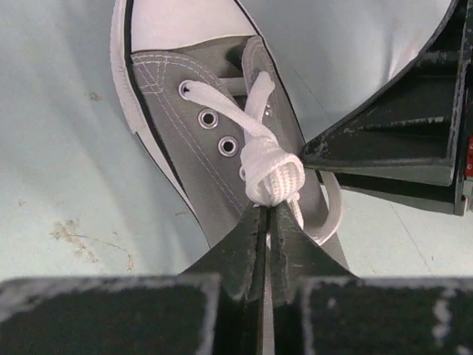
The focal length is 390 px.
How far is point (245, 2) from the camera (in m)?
0.265
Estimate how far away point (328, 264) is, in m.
0.086
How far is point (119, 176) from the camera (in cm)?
20.6
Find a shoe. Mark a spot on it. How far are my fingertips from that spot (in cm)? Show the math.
Where the fingertips would meet: pixel (269, 205), depth ≈ 14.9 cm
Shoe: pixel (204, 100), depth ≈ 17.8 cm
Forward = object depth - fingertip depth = 17.8 - 14.9 = 2.9 cm
Right of the fingertips ≈ -3.0 cm
Down from the fingertips ≈ -4.4 cm
Total distance = √(forward² + right² + down²) = √(2.9² + (-3.0)² + (-4.4)²) = 6.1 cm
